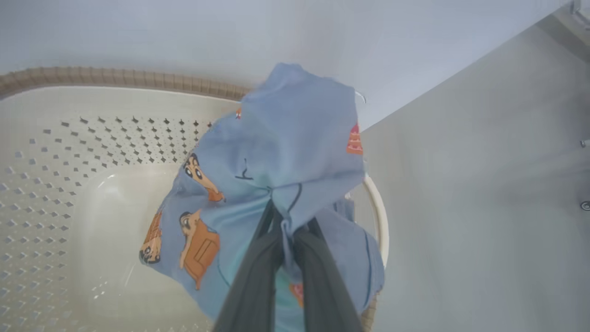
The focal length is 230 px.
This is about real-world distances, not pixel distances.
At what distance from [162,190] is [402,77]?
0.31 meters

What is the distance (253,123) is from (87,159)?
22.2 centimetres

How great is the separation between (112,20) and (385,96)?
260 mm

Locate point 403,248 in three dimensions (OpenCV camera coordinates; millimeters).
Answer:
(197, 130, 404)

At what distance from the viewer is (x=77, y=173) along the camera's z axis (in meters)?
0.22

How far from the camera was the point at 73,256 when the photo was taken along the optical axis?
23.2 cm

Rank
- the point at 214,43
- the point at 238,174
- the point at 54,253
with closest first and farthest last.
the point at 238,174 < the point at 214,43 < the point at 54,253

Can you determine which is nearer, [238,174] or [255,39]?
[238,174]

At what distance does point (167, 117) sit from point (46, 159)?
108mm

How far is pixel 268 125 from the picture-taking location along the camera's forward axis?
9.4 cm

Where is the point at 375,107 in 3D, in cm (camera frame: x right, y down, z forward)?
(10.7, -9.0, 29.5)

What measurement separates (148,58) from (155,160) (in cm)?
13.0

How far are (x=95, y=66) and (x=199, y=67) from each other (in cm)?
7.6

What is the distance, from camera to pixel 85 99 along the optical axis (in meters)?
0.16

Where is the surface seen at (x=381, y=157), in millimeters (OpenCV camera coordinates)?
(173, -38, 445)

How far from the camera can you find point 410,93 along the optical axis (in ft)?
0.89

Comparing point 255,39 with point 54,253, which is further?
point 54,253

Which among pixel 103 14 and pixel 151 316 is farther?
pixel 151 316

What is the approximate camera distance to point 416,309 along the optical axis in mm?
381

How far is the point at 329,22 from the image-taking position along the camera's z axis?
158mm

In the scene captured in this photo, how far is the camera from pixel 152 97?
0.583 ft

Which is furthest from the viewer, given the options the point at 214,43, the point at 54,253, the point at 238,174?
the point at 54,253

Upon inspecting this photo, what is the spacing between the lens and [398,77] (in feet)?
0.76
